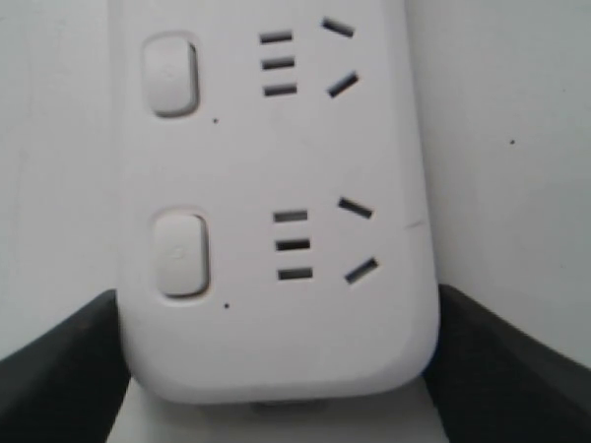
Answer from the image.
The distance separating the strip at pixel (276, 177) from the fingertips is 4cm.
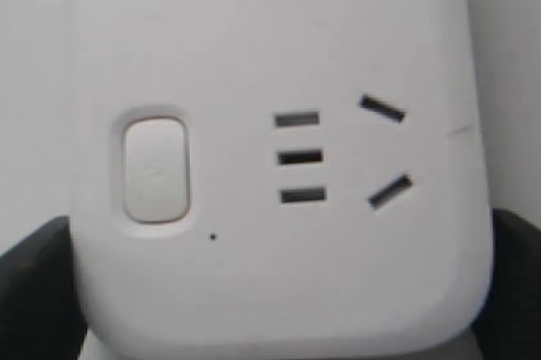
The distance separating the power strip at pixel (278, 55) from the fingertips is 4cm.
